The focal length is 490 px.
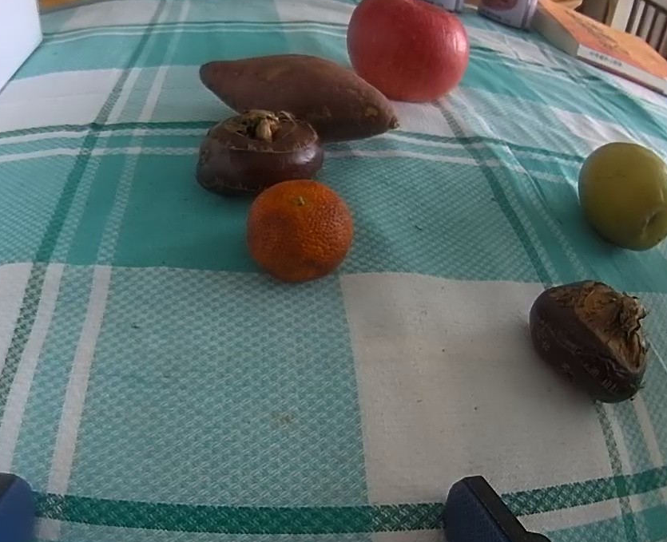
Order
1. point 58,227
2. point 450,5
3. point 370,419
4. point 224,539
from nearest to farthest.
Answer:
point 224,539 < point 370,419 < point 58,227 < point 450,5

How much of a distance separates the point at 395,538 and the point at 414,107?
0.220m

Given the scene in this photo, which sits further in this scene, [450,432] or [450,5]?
[450,5]

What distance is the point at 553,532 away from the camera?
0.350ft

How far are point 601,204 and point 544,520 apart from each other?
5.53 inches

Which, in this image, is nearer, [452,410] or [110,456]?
[110,456]

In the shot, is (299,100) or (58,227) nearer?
(58,227)

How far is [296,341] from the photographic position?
0.138 metres

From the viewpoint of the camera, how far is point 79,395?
0.374 ft

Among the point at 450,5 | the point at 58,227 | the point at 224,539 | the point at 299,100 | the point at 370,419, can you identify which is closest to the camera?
the point at 224,539

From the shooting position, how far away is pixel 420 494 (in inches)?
4.37

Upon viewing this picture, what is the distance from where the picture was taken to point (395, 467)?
115 millimetres

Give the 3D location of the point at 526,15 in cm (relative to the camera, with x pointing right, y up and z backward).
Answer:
(22.1, 28.2, -46.2)

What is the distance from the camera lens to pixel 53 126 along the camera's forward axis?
208 mm

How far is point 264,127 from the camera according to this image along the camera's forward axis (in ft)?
0.547

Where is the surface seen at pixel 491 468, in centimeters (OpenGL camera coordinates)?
(4.3, -5.0, -11.8)

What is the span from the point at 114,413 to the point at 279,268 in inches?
2.45

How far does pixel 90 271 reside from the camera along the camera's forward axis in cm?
14.4

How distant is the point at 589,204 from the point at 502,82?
16.3 centimetres

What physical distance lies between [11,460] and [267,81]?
0.170 metres

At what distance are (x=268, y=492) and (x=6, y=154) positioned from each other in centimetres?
19.2

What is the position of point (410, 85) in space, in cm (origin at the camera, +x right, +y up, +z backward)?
(4.4, 9.9, -25.0)

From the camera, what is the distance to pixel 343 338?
0.141 metres
